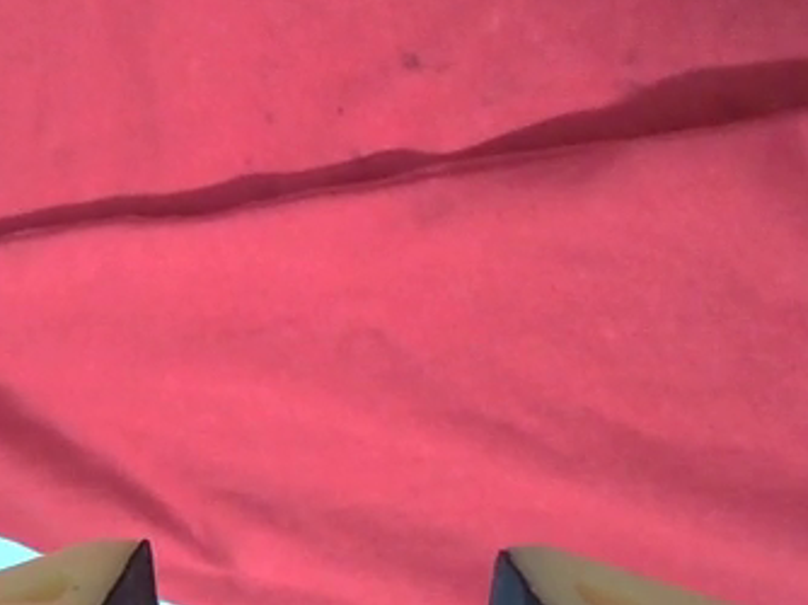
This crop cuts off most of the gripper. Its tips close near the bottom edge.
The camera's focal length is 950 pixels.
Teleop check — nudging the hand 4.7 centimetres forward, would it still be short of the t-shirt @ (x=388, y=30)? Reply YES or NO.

YES.

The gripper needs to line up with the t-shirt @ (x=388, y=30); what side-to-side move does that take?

1.2 centimetres to the right.

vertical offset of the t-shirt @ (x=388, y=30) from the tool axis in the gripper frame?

3.0 centimetres up.

